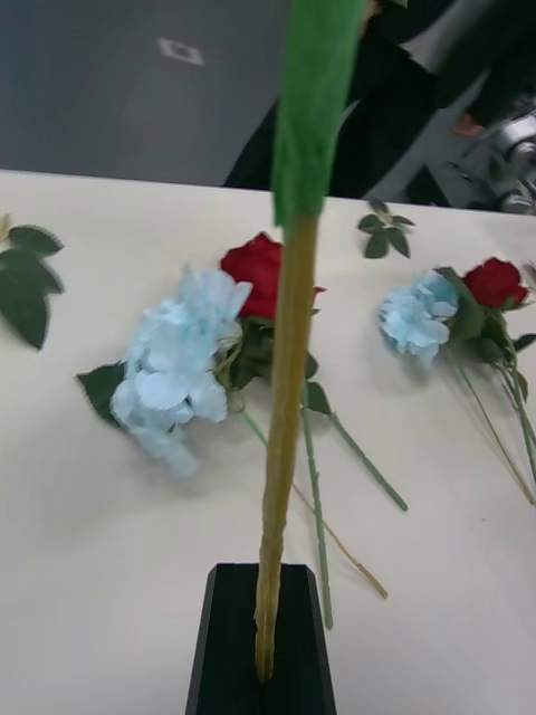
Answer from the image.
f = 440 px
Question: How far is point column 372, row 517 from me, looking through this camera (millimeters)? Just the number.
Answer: 406

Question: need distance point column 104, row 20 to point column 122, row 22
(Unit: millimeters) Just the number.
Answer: 96

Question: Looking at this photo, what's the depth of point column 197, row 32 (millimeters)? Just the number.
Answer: 2442

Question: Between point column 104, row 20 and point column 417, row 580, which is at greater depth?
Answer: point column 104, row 20

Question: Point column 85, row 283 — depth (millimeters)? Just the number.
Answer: 403

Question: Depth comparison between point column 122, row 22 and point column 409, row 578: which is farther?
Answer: point column 122, row 22

